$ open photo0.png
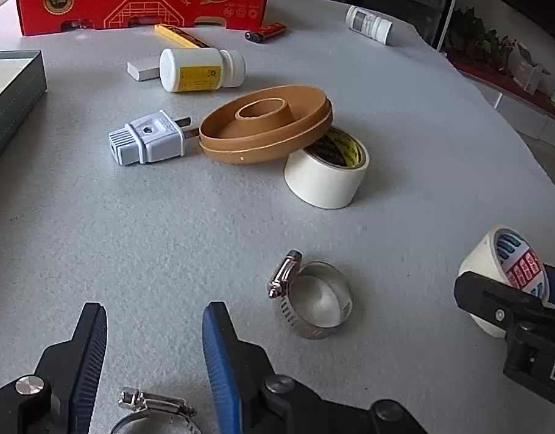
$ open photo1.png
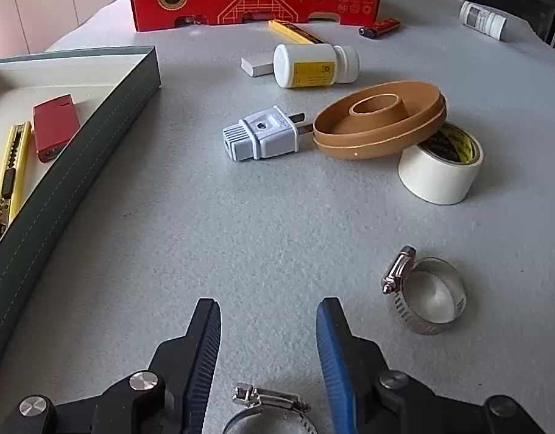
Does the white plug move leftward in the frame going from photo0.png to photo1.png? No.
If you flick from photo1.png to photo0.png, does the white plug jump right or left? Left.
